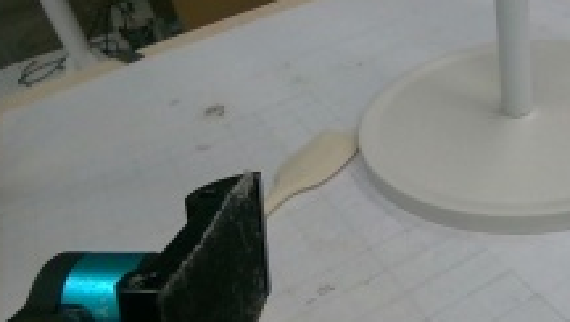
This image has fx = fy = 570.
Measured from the camera, pixel (378, 178) is 33 cm away.
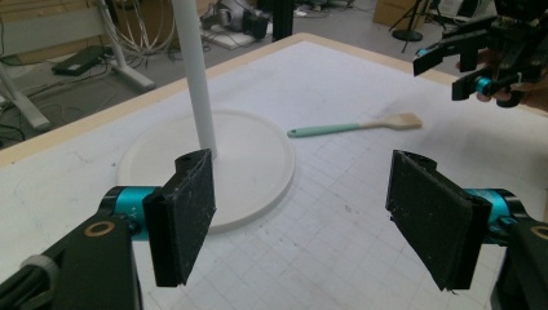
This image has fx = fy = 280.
Measured from the camera, pixel (193, 253) is 8 cm away.
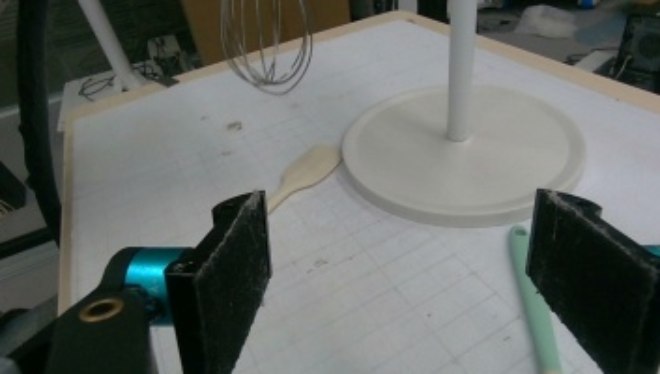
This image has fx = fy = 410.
Measured from the camera, pixel (416, 15) is 71 cm away.
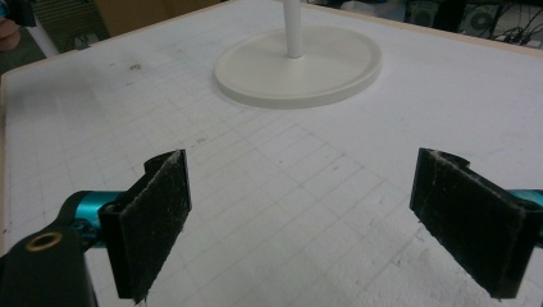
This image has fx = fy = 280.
Measured from the camera, pixel (71, 227) is 7 cm away.
